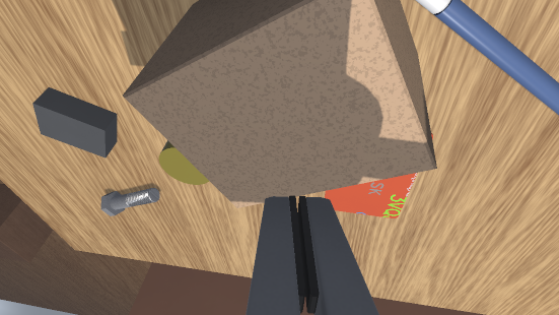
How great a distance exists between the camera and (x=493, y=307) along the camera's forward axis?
32.9 centimetres

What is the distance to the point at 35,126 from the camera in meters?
0.247

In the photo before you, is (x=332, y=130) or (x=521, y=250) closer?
(x=332, y=130)

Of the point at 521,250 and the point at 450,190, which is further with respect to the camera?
the point at 521,250

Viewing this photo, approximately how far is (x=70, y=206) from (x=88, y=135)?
158 millimetres

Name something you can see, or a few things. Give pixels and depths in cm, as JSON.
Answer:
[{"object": "bolt", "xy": [119, 201], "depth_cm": 28.1}, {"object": "block", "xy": [76, 122], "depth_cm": 20.9}, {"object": "box", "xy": [290, 87], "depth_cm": 9.6}, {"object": "pen", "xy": [503, 53], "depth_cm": 14.1}]

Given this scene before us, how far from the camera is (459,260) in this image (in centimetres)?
27.9

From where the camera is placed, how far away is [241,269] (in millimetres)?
372

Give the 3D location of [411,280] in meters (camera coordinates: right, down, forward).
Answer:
(0.123, 0.115, 0.320)

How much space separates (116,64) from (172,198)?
0.130 metres

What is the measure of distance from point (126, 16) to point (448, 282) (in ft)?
1.067

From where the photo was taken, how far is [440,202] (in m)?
0.230

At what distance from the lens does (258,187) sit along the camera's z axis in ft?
0.440

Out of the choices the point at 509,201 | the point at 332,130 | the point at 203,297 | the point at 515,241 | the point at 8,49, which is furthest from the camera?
the point at 203,297

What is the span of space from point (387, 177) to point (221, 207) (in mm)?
191

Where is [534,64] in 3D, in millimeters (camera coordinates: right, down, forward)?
(106, -39, 145)

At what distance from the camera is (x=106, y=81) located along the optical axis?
0.202m

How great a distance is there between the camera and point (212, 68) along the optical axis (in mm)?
96
